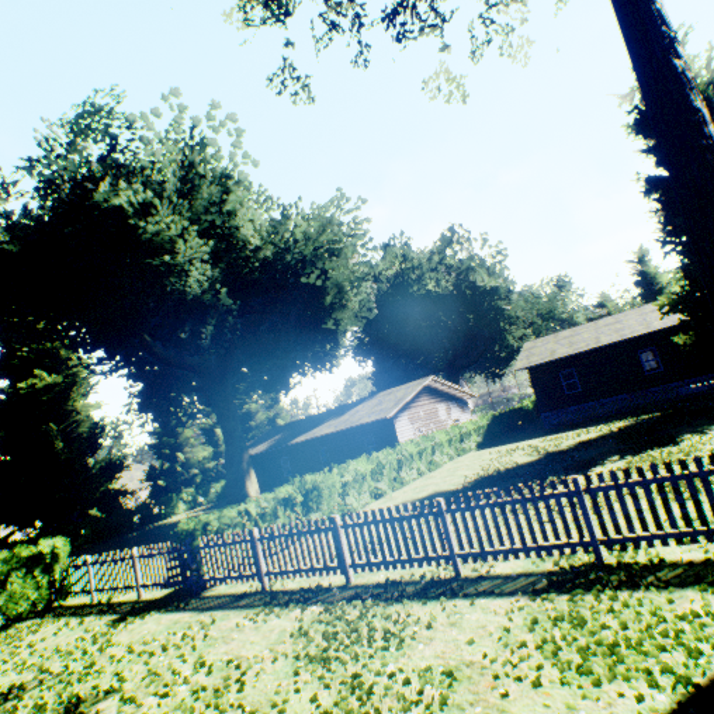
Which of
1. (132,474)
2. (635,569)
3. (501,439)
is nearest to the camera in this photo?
(635,569)

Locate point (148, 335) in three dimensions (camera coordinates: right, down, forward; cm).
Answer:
(-1441, -151, 3251)

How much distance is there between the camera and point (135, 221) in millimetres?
23400

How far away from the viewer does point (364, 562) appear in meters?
9.38

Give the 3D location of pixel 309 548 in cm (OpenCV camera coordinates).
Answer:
(-101, 429, 1022)

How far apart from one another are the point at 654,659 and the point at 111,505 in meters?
48.7

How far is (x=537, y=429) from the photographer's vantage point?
32.3 metres

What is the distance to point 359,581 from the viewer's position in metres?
9.50

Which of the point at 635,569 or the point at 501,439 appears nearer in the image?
the point at 635,569

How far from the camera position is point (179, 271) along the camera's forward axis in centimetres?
2320

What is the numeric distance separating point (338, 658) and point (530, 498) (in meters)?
3.87

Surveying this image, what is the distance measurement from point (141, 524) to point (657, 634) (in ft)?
141

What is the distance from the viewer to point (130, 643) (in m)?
9.68

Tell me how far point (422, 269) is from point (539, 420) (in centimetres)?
1951

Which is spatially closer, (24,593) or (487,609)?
(487,609)

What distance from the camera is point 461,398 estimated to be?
123 feet

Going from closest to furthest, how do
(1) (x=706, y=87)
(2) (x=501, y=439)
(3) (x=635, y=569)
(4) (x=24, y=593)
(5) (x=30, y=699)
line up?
1. (3) (x=635, y=569)
2. (5) (x=30, y=699)
3. (4) (x=24, y=593)
4. (1) (x=706, y=87)
5. (2) (x=501, y=439)

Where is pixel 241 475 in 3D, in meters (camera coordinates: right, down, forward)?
(-7.93, 8.28, 32.14)

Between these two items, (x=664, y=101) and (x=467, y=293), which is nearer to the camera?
(x=664, y=101)

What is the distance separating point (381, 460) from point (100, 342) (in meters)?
16.1

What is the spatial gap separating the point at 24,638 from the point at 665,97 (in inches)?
695

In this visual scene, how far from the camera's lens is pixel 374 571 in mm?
9863

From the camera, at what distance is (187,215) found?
939 inches
